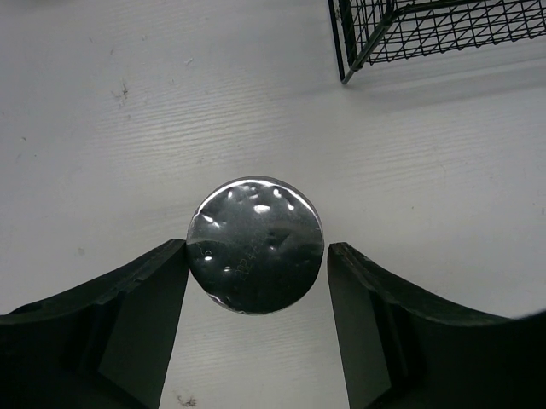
the silver-capped bottle width estimate: 5.5 centimeters
Distance (the bench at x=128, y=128, the silver-capped bottle at x=255, y=244): 20.6 centimeters
nearer of the bench and the silver-capped bottle: the silver-capped bottle
